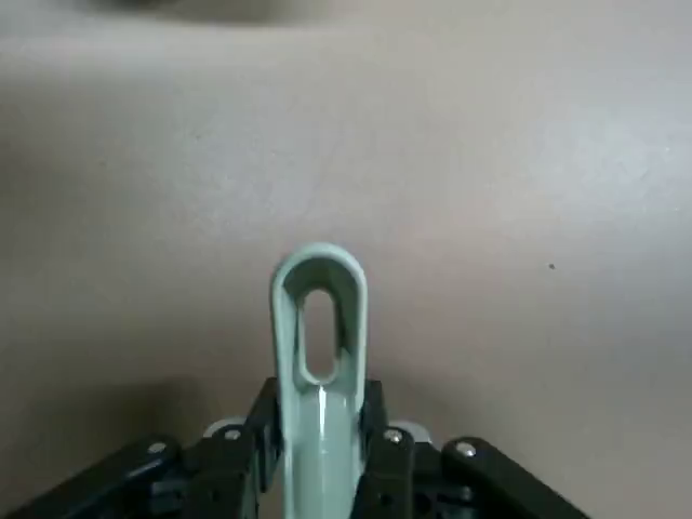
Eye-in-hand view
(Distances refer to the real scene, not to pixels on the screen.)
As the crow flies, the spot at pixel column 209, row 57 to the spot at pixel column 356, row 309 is twenty-one centimetres.
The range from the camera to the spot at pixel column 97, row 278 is twenty-four centimetres.
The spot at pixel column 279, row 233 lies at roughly twenty-five centimetres from the camera.
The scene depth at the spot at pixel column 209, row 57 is twenty-seven centimetres.
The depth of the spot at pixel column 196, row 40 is twenty-seven centimetres.
